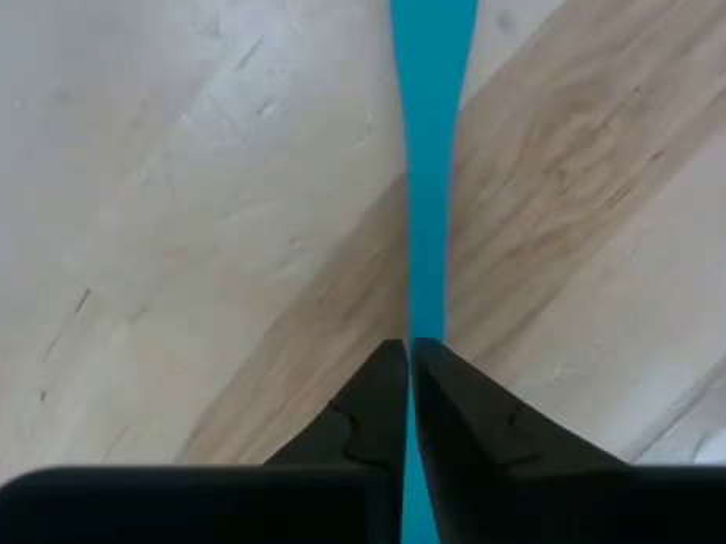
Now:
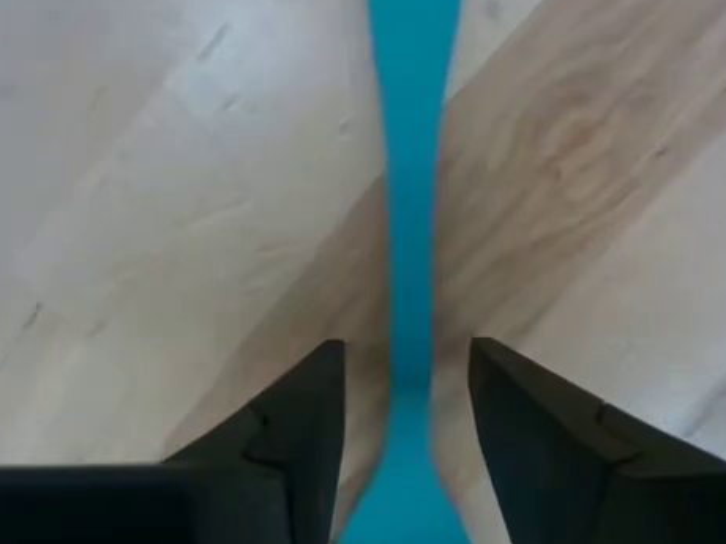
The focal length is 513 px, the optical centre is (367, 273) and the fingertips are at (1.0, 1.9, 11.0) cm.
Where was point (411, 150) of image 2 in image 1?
[429, 151]
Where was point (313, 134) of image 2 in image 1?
[338, 137]
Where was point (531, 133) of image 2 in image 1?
[539, 136]
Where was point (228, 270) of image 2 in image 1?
[258, 261]
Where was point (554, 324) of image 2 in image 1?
[558, 312]
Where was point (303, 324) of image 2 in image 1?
[326, 310]
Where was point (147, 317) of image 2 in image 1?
[184, 303]
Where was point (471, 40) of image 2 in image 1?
[485, 49]
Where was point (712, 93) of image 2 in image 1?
[707, 99]
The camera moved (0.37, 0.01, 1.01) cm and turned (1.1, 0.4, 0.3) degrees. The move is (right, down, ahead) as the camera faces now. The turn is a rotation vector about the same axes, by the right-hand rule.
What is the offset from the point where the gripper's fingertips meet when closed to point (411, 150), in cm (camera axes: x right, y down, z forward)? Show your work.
Same point in image 1: (429, 151)
Lens distortion: small
With the camera's turn undone = (429, 151) rotated by (-1.1, -0.4, -0.3) degrees = (424, 161)
Disparity in x = 424 - 411 = 13 px
Pixels from centre = 424 - 367 = 57 px
Depth = (focal length · move right - pixels from centre · move ahead) / disparity = (513 · 0.37 - 57 · 1.01) / 13 = (189.81 - 57.57) / 13 = 132.24 / 13 = 10.2 cm
Right of the camera = (x - centre x) · depth / focal length = (411 - 367) · 10.2 / 513 = 0.9 cm
Down from the camera = (y - centre y) · depth / focal length = (150 - 273) · 10.2 / 513 = -2.4 cm
From the fingertips = (right, down, depth) - fingertips = (0.9, -2.4, 10.2) - (1.0, 1.9, 11.0) = (-0.1, -4.3, -0.8) cm
Is that point where the fingertips would close? no
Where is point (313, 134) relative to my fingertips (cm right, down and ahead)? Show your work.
Same point in image 1: (338, 137)
Lens distortion: small
With the camera's turn undone = (338, 137) rotated by (-1.1, -0.4, -0.3) degrees = (334, 148)
Disparity in x = 334 - 313 = 21 px
Pixels from centre = 334 - 367 = -33 px
Depth = (focal length · move right - pixels from centre · move ahead) / disparity = (513 · 0.37 - (-33) · 1.01) / 21 = (189.81 - (-33.33)) / 21 = 223.14 / 21 = 10.6 cm
Right of the camera = (x - centre x) · depth / focal length = (313 - 367) · 10.6 / 513 = -1.1 cm
Down from the camera = (y - centre y) · depth / focal length = (134 - 273) · 10.6 / 513 = -2.9 cm
From the fingertips = (right, down, depth) - fingertips = (-1.1, -2.9, 10.6) - (1.0, 1.9, 11.0) = (-2.1, -4.8, -0.4) cm
Is that point where the fingertips would close? no
